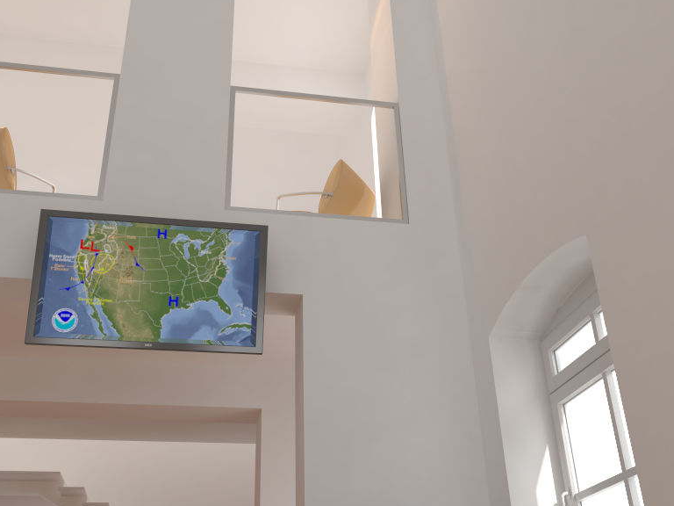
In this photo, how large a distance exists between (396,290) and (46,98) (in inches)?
110

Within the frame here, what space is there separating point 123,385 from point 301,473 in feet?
9.71

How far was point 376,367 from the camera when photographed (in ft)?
16.2

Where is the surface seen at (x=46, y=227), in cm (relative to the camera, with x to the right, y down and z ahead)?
(-176, -16, 470)

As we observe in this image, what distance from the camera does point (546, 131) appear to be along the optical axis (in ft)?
13.9

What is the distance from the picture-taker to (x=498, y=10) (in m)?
5.05

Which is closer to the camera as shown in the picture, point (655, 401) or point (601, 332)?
point (655, 401)

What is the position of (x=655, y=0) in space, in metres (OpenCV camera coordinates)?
(1.35, -1.07, 3.28)

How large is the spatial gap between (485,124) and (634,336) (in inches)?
88.0

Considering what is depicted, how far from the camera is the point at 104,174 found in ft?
17.2

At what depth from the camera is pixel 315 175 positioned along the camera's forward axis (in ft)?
18.4

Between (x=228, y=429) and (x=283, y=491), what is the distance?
7.98ft

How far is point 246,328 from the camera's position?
4.80 metres

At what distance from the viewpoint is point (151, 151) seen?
5.40 meters

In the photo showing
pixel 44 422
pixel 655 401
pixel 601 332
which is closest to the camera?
pixel 655 401

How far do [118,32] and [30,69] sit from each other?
3.09m

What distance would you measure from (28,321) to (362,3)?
515 cm

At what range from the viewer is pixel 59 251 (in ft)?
15.4

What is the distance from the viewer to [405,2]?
660 centimetres

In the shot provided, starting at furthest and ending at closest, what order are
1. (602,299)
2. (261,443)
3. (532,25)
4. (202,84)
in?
1. (261,443)
2. (202,84)
3. (532,25)
4. (602,299)

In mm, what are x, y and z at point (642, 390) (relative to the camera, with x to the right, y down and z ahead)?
(1251, 562, 3198)

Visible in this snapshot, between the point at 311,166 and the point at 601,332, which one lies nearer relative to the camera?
the point at 601,332

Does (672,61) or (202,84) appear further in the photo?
(202,84)
